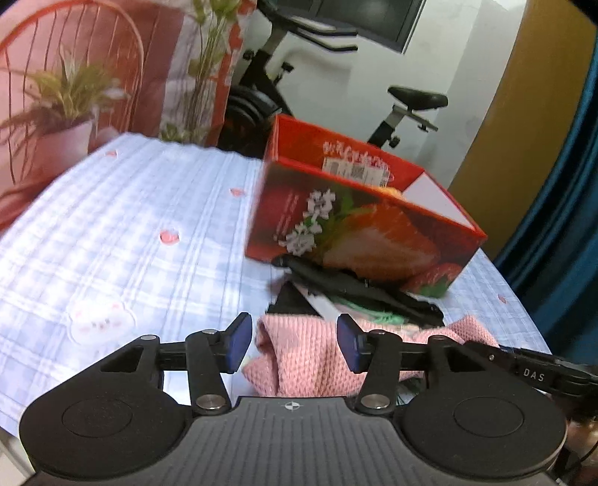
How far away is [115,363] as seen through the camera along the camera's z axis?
2.88 inches

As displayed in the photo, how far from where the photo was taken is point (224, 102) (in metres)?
0.92

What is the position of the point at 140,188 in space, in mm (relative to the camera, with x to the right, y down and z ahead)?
(-225, -96, 362)

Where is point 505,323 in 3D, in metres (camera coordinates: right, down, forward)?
(0.381, 0.125, 0.385)

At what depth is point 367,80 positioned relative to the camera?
1106 millimetres

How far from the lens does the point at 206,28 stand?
1.863 ft

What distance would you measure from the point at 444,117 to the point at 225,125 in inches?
38.47

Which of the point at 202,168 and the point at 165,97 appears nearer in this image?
the point at 202,168

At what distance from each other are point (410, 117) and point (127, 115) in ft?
3.14

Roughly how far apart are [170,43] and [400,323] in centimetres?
73.7

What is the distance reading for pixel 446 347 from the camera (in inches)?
3.29

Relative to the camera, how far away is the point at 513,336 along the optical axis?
36.2cm

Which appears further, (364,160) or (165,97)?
(165,97)

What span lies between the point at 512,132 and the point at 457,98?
47.6 centimetres

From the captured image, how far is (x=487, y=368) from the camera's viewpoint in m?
0.07

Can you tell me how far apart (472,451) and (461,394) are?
0.065 ft

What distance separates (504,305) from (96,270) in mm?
653

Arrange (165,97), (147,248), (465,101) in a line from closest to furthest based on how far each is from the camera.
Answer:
(147,248), (165,97), (465,101)

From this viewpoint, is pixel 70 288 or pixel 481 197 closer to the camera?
pixel 70 288

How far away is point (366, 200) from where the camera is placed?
0.906 feet

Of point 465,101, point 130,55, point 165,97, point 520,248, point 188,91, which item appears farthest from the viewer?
point 465,101

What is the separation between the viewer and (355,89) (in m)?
1.14

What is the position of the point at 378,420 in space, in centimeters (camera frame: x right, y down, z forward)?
(1.9, 3.7, 5.3)
